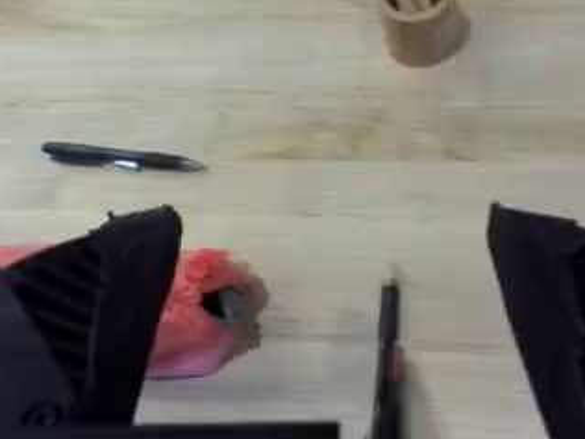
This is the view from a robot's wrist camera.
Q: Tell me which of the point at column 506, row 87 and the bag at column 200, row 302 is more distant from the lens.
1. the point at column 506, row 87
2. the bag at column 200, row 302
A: 1
